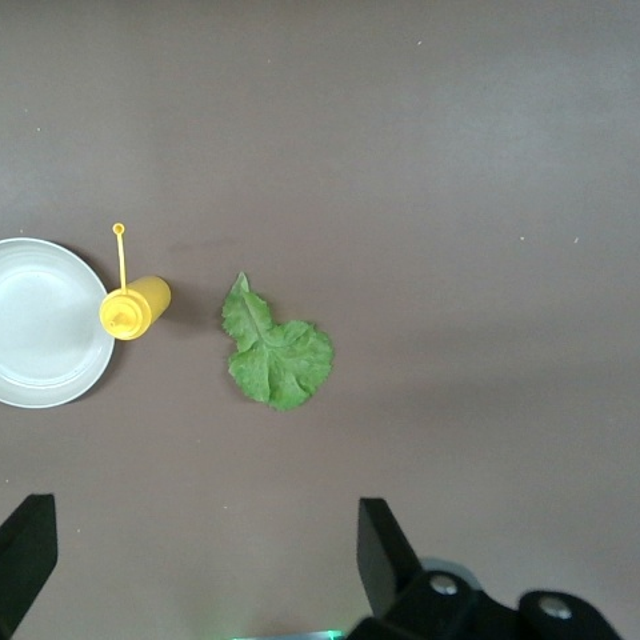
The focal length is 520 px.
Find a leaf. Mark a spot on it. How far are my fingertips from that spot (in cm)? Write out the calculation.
Where the fingertips would meet: pixel (211, 510), depth ≈ 16.4 cm
Leaf: pixel (279, 366), depth ≈ 61.4 cm
Ahead = object depth − fingertip depth = 61.4 − 16.4 = 45.0 cm
Right of the fingertips ≈ 5.1 cm
Down from the fingertips ≈ -0.8 cm
Distance = √(ahead² + right² + down²) = √(45.0² + 5.1² + (-0.8)²) = 45.3 cm
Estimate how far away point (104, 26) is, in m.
0.550
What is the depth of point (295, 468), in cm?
64.5
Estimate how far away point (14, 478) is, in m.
0.646
